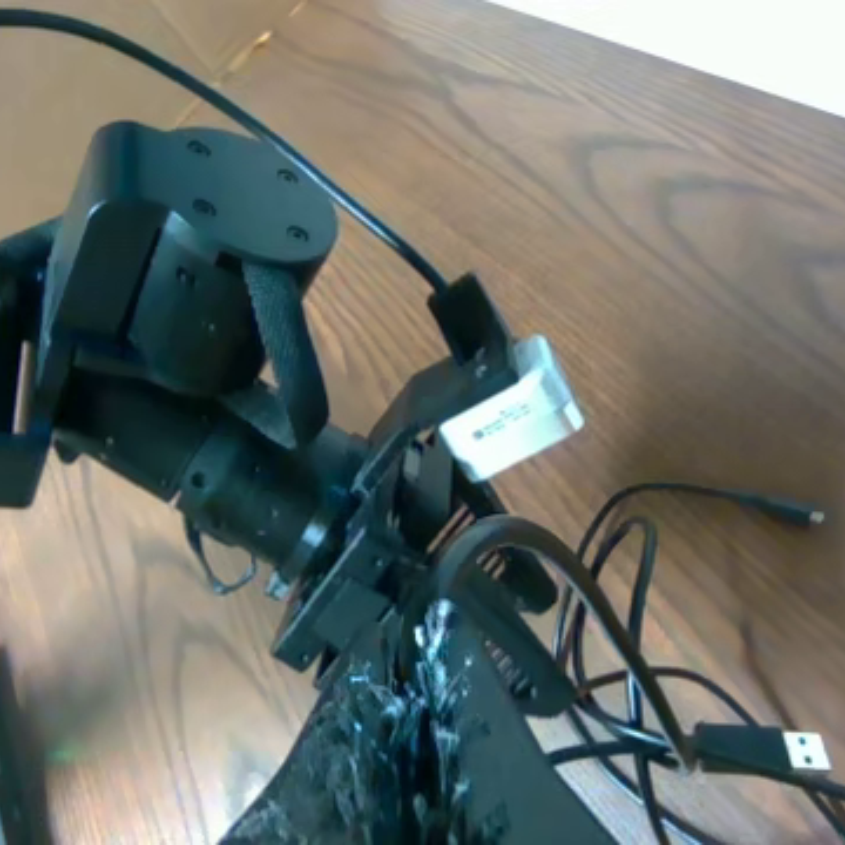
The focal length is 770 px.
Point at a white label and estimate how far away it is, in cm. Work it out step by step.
Location: (512, 409)
Edge pixels: (445, 440), (564, 379)
Size in pixels = sqrt((564 - 445)^2 + (440 - 379)^2) = 134 px
Actual size ≈ 4.2 cm
Distance = focal length * actual size / size in pixels = 770 * 4.2 / 134 = 24.1 cm
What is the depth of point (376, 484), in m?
0.251
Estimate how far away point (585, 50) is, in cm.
63.8
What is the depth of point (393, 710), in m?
0.077
